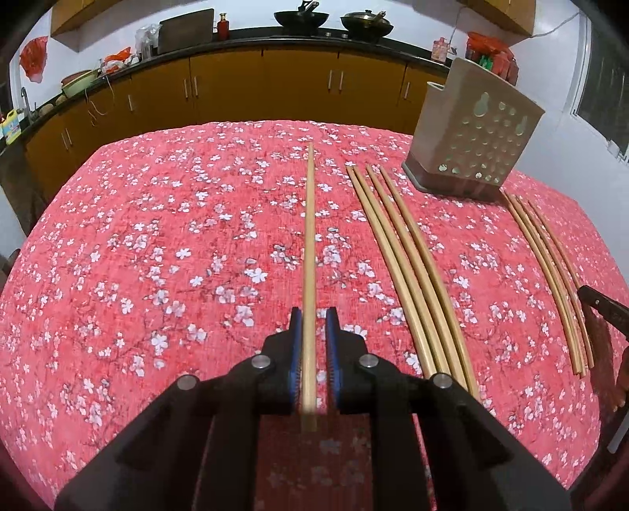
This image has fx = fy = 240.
Q1. Report the depth value at the point at (234, 165).
A1. 220 millimeters

Q2. Report the depth value at the perforated holder at (474, 147).
A2. 179 millimeters

Q3. Report the depth value at the point at (505, 287).
A3. 153 millimeters

Q4. Report the depth value at the point at (449, 183).
A4. 216 millimeters

Q5. Report the depth value at the point at (289, 159).
A5. 232 millimeters

Q6. Report the depth value at the point at (262, 424).
A6. 92 millimeters

